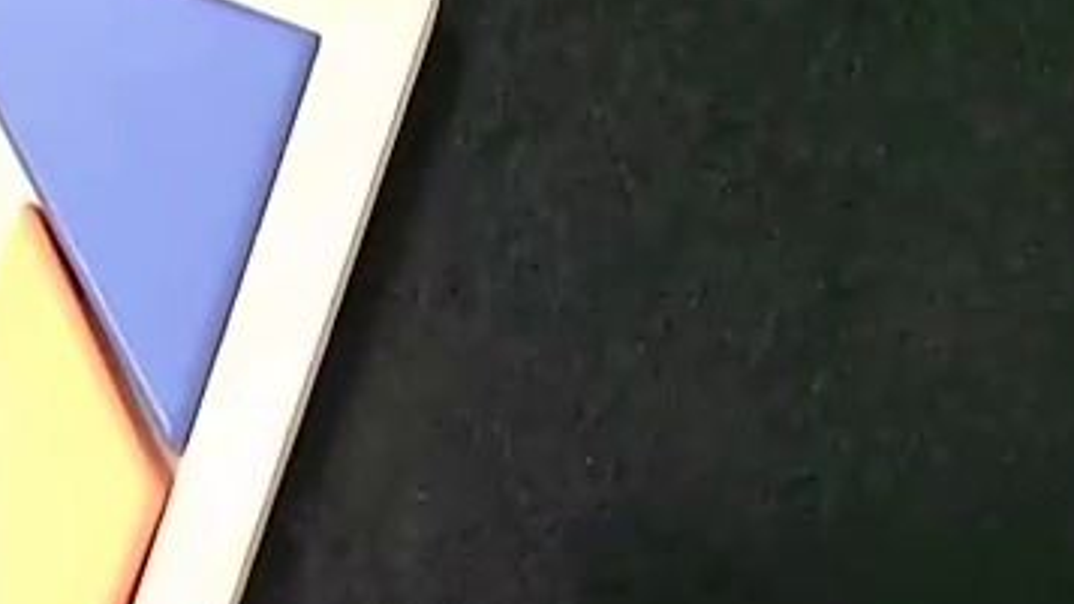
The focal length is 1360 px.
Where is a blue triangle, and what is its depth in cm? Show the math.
Position in the image: (139, 91)
Edge pixels: (25, 168), (302, 30)
Size in pixels = √((302 - 25)² + (168 - 30)²) = 309 px
True size ≈ 3.4 cm
Depth = focal length × true size / size in pixels = 1360 × 3.4 / 309 = 15.0 cm
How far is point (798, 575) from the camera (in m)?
0.16
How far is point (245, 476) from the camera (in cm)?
15.2
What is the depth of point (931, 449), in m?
0.16
